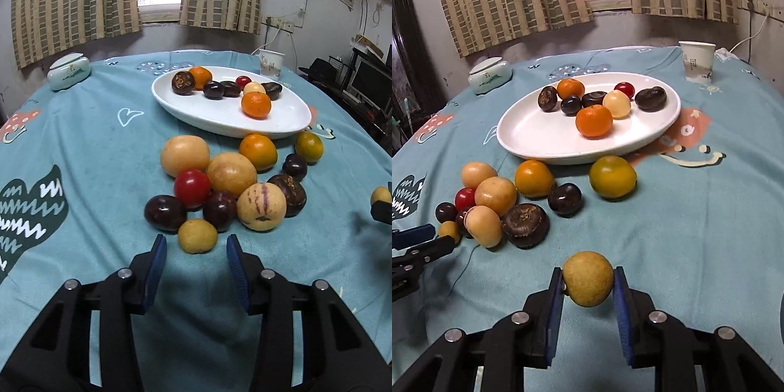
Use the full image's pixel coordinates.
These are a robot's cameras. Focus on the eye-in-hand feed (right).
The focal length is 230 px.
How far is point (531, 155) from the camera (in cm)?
22.5
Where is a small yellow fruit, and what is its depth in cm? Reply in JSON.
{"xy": [588, 278], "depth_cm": 10.6}
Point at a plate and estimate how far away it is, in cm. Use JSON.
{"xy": [533, 137], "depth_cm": 30.3}
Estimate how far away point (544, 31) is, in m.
0.922
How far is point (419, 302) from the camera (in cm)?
17.4
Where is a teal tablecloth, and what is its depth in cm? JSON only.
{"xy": [723, 234], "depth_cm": 16.6}
